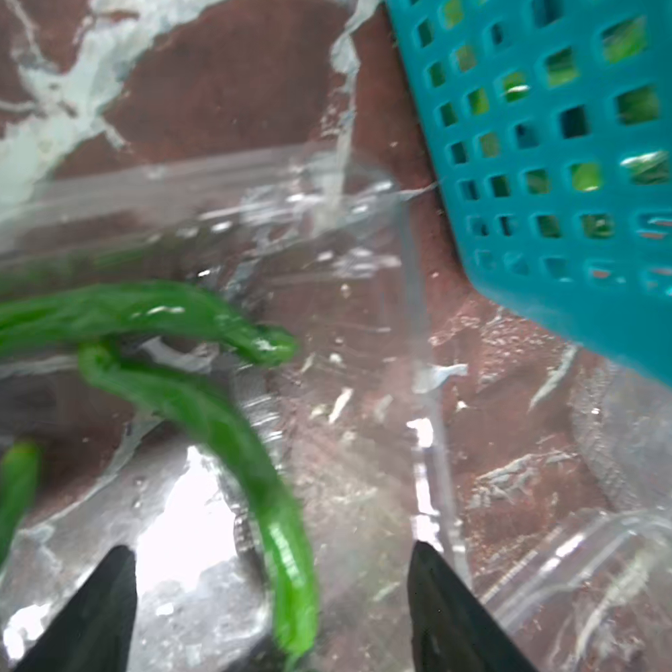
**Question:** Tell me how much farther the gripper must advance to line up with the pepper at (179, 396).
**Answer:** 0.033 meters

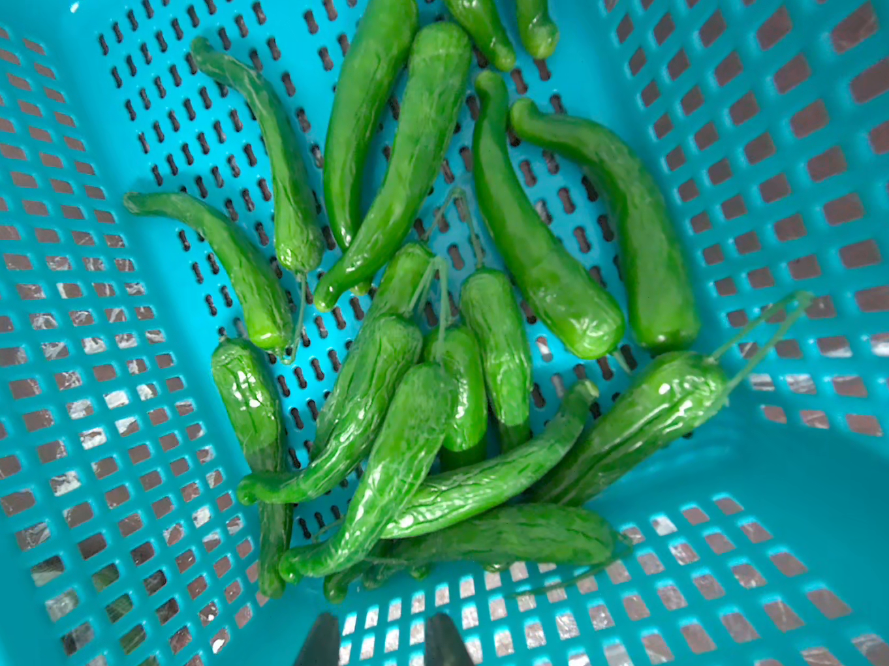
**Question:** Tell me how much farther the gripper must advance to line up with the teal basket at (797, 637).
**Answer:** 0.011 meters

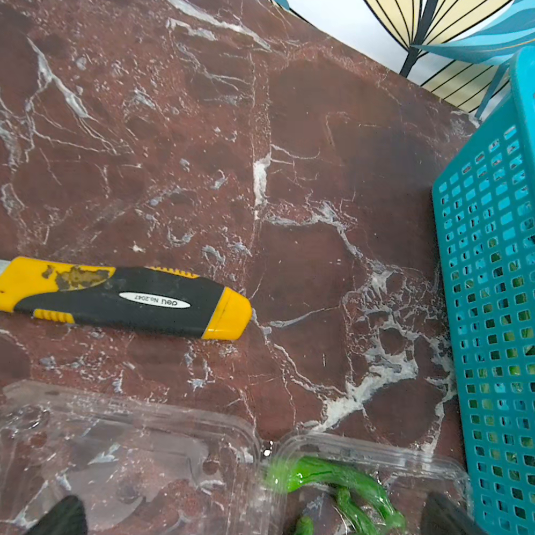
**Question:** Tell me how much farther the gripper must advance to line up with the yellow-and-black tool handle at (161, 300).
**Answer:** 0.118 meters

